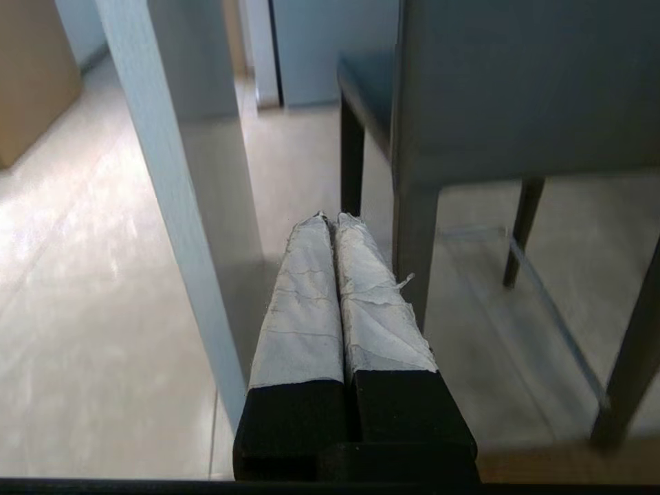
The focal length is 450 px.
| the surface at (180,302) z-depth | 1.139 m |
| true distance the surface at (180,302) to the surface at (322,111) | 1.371 m |
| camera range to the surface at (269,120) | 2.119 m |
